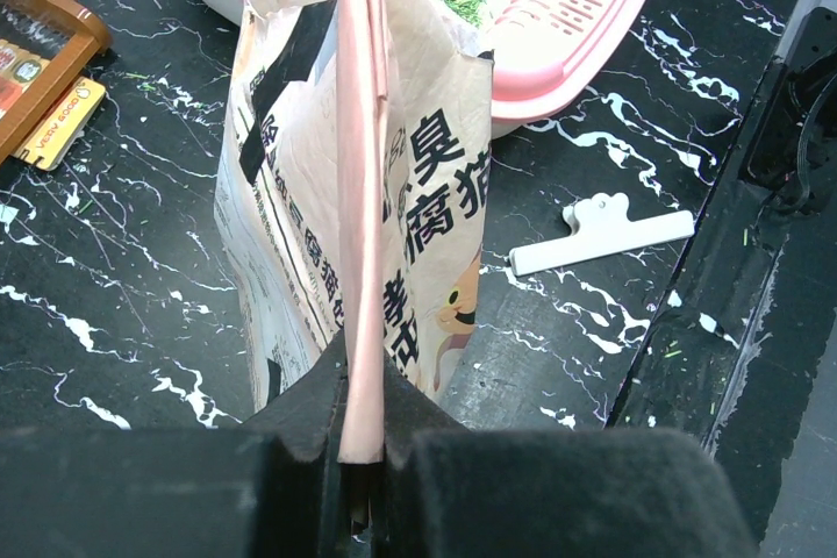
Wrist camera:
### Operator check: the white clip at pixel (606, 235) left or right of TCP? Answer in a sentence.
The side of the gripper that the white clip at pixel (606, 235) is on is the right.

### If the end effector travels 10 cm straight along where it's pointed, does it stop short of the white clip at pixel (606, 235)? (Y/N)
Y

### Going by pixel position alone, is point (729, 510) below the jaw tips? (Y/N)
Y.

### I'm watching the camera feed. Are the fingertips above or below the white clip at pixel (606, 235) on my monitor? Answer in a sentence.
In the picture, the fingertips are below the white clip at pixel (606, 235).

